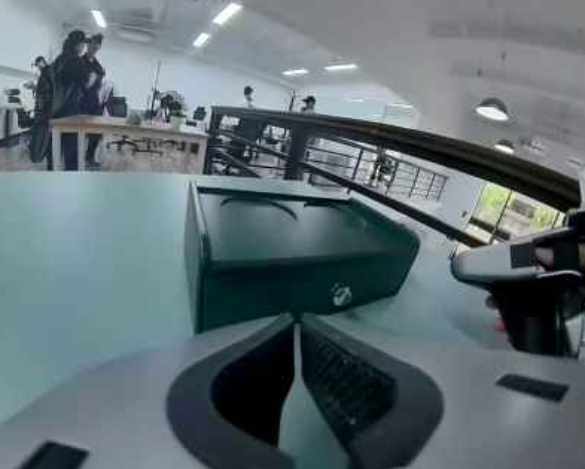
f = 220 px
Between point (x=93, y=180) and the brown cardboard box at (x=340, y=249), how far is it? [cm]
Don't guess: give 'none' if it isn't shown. none
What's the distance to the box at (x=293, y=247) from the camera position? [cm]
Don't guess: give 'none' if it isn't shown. 17.9cm.
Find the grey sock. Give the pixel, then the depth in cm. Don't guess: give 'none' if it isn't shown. none
